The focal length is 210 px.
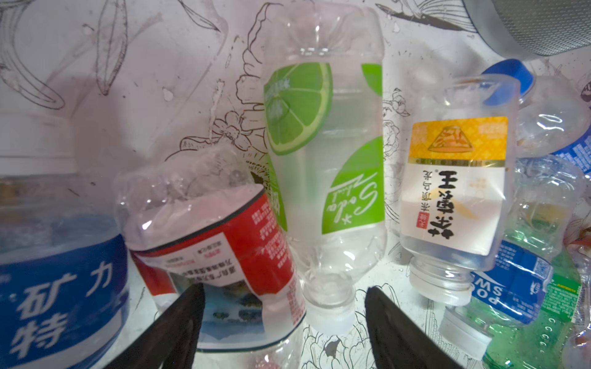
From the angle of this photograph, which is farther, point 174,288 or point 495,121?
point 495,121

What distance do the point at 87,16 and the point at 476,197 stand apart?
0.246 m

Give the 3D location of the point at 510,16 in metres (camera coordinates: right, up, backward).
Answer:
(0.183, 0.125, -0.168)

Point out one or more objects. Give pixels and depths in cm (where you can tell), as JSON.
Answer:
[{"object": "bottles", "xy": [454, 179], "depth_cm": 14.2}, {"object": "clear lime-labelled bottle", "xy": [322, 152]}]

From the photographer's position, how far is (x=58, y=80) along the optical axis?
0.105 meters

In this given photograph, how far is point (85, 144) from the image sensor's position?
4.35 inches

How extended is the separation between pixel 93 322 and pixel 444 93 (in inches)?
8.75

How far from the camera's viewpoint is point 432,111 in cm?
15.0

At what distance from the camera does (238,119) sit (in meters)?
0.135

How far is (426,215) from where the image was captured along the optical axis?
0.509ft

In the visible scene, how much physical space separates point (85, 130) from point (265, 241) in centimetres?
11.2

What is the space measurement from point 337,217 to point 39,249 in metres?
0.108

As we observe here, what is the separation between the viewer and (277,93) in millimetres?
92

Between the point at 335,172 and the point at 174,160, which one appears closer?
the point at 335,172

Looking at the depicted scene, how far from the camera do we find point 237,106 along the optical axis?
134 millimetres

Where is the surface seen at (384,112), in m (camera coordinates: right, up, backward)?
(0.081, 0.053, -0.170)

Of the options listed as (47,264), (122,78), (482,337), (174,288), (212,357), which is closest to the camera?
(47,264)

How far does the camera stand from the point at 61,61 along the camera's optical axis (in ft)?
0.343
